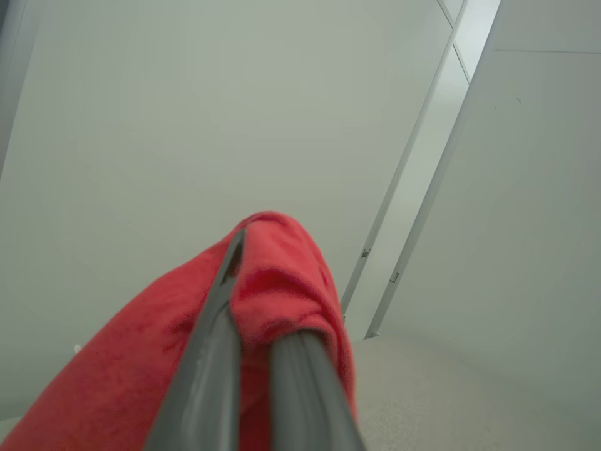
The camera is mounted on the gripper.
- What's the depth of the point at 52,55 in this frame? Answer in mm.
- Maybe 334 millimetres.
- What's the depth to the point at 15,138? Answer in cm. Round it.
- Close to 33 centimetres.
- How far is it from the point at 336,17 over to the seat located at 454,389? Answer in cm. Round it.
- About 82 centimetres, straight-line.
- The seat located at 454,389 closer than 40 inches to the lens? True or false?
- True
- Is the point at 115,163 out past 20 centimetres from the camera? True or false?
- True
